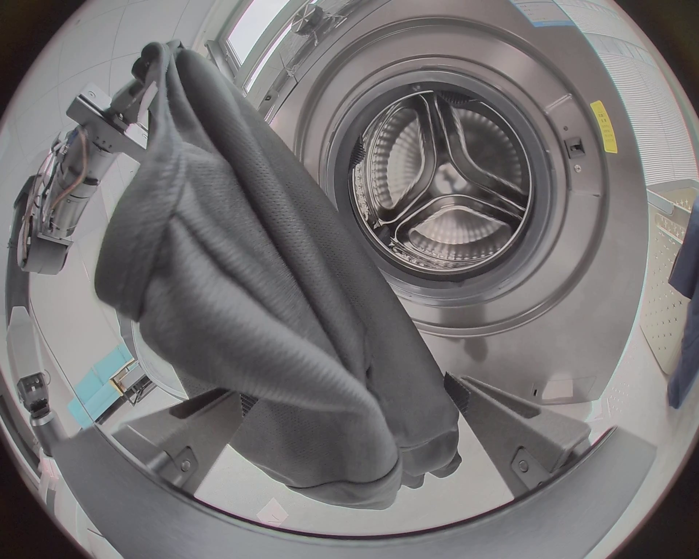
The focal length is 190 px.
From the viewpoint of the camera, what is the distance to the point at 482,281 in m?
0.229

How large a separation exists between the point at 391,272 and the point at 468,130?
401 mm

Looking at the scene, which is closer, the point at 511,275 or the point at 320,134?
the point at 511,275

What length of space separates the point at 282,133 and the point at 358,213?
21.0 cm

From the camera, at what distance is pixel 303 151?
0.284 meters

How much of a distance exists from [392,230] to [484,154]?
13.44 inches

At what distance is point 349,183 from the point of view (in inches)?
12.92

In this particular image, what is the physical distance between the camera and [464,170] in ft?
1.223

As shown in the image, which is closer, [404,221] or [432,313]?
[432,313]

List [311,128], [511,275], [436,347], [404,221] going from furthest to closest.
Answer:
[404,221]
[436,347]
[311,128]
[511,275]

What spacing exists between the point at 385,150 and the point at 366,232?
30.6 centimetres

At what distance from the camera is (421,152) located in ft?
1.347

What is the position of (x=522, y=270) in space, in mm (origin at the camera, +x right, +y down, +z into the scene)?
(215, -11, 185)

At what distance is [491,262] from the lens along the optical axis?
25.3cm

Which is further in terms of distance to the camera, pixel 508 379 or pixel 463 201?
pixel 463 201

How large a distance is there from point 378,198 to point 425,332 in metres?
0.432

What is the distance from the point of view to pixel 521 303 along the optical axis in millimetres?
203

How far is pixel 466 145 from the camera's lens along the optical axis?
34.4 centimetres

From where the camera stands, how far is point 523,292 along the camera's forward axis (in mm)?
197

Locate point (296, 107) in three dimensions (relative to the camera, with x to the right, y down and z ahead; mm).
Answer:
(-86, -279, 235)

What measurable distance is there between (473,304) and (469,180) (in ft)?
1.064

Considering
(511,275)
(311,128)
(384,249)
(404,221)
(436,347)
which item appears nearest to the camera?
(511,275)

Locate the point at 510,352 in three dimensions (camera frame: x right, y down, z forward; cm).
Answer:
(26.0, 11.8, 23.6)
